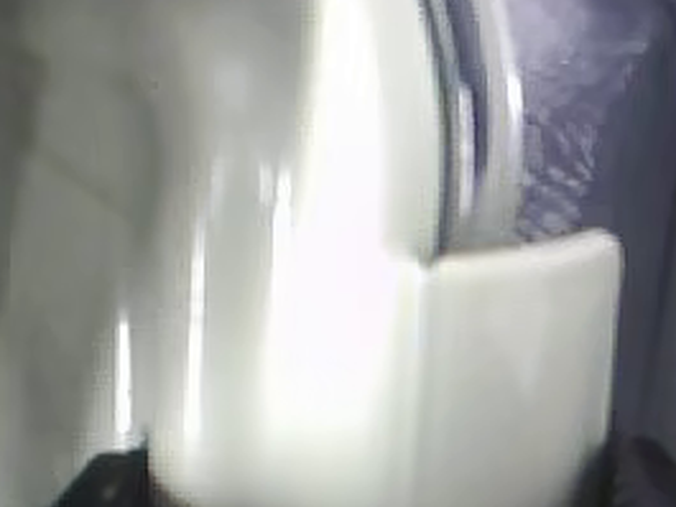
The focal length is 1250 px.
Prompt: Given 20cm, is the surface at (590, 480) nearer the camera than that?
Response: yes

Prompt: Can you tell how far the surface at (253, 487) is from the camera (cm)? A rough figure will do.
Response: Its depth is about 10cm.

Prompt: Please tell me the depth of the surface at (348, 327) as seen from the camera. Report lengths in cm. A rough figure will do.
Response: 9cm.

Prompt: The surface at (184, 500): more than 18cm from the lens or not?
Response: no

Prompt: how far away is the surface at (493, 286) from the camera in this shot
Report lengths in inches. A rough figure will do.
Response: It's roughly 4in from the lens.

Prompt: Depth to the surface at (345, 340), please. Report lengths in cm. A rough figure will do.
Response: The camera is 9cm from the surface at (345, 340).

